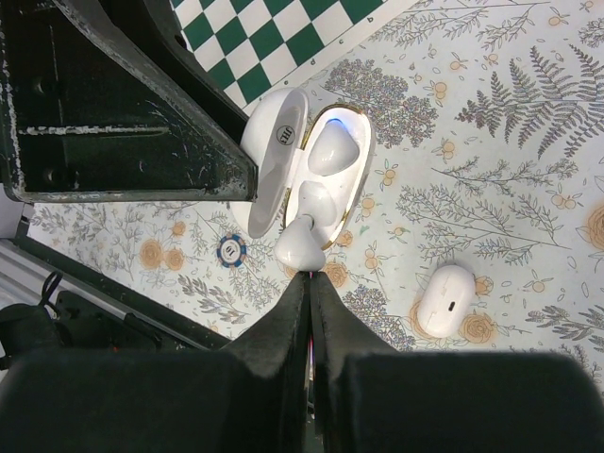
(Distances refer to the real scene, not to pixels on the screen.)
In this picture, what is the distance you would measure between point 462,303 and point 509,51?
0.235m

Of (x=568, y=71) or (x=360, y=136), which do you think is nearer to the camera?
(x=360, y=136)

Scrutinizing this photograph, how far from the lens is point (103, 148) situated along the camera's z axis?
142 millimetres

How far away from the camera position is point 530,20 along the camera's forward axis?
363 mm

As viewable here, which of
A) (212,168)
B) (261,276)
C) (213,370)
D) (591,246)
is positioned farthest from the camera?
(261,276)

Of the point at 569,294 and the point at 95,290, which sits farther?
the point at 95,290

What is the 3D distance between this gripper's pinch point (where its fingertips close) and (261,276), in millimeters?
322

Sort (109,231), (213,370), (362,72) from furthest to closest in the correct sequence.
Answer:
(109,231)
(362,72)
(213,370)

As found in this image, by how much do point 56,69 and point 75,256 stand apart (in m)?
0.530

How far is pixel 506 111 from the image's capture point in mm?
367

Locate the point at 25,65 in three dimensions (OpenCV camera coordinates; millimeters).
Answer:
(-90, -52, 134)

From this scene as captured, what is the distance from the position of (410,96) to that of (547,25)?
132mm

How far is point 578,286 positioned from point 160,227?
464 mm

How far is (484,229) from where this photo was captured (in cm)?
36.9

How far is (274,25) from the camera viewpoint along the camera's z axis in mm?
478

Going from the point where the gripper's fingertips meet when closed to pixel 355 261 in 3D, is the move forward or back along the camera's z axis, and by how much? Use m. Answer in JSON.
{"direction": "forward", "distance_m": 0.271}

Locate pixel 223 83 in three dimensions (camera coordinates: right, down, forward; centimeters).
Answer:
(-9.6, -17.5, 50.4)

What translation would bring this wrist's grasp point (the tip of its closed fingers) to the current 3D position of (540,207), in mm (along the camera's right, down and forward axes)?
(206, -37, 202)

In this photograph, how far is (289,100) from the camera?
0.130 meters

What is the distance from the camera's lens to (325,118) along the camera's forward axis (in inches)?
5.52

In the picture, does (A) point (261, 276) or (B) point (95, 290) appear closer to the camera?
(A) point (261, 276)

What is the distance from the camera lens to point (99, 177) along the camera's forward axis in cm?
14.5

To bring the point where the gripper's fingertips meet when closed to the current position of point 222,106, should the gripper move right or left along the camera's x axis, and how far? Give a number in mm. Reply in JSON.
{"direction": "left", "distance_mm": 34}

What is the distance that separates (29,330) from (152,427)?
1.682 feet

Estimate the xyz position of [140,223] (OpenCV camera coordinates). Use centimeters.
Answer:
(-21.6, -0.4, 55.0)

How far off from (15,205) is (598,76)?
0.830 meters

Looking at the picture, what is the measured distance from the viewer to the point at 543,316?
345 millimetres
